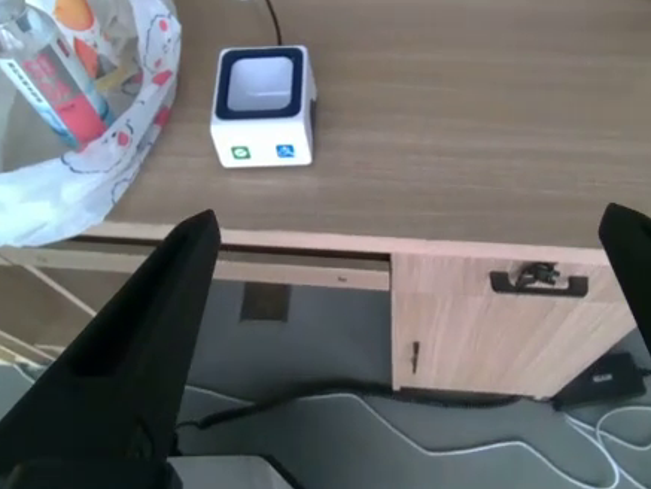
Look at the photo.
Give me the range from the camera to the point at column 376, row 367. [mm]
1115 millimeters

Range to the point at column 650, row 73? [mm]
538 millimeters

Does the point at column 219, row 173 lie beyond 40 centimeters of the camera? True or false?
True

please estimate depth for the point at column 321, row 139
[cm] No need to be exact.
53 centimeters

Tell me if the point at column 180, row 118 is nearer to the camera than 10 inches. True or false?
False

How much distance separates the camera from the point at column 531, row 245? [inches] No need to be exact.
17 inches

